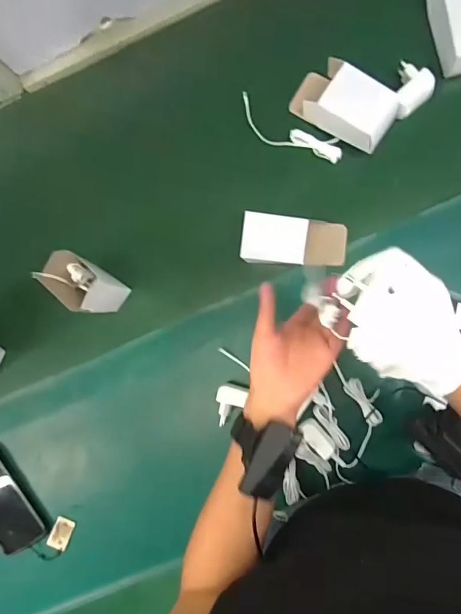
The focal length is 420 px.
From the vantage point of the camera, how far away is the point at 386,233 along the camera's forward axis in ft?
2.433

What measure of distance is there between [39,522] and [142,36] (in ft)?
2.515

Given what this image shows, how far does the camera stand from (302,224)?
59.4 centimetres

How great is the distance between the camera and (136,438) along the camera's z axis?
2.218ft

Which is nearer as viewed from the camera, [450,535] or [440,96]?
[450,535]

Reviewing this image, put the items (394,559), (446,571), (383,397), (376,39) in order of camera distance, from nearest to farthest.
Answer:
(446,571) → (394,559) → (383,397) → (376,39)

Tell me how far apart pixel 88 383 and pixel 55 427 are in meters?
0.092

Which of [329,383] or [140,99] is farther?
[140,99]

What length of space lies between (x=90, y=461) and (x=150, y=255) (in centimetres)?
36.3

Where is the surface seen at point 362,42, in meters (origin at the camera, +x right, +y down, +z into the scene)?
(0.235, -0.436, 0.756)

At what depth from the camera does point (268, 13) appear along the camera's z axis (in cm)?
75.3

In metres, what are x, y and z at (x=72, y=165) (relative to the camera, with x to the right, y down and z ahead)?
(-0.228, -0.203, 0.727)

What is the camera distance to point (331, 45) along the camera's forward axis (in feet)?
2.529

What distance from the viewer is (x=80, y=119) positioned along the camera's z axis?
72.8 cm

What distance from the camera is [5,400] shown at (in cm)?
68.9

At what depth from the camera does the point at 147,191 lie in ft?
2.595

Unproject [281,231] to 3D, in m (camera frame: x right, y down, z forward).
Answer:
(0.080, -0.095, 0.600)

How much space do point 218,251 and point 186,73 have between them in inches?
11.22

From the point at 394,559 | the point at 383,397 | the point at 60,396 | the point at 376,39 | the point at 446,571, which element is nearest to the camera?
the point at 446,571

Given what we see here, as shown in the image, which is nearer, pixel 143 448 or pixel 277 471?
pixel 277 471

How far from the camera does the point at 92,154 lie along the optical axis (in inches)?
29.32

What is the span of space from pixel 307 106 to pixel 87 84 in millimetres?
336

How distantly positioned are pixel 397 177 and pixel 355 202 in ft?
0.266
